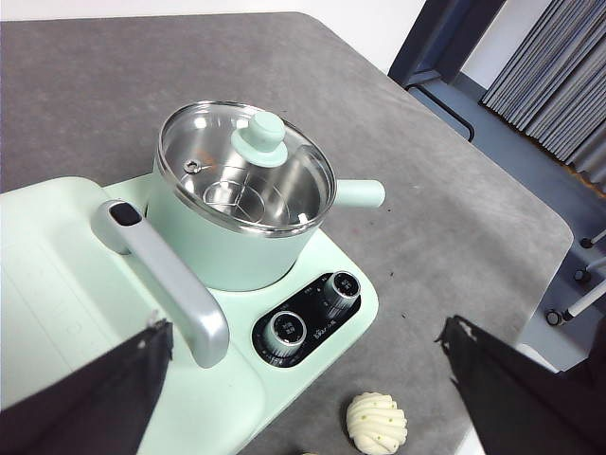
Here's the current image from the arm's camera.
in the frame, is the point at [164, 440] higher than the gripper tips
no
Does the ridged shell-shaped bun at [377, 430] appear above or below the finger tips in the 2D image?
below
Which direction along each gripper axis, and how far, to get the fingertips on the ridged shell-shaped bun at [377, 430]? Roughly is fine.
right by 6 cm, down by 23 cm, forward by 19 cm
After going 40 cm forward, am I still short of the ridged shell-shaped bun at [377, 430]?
no
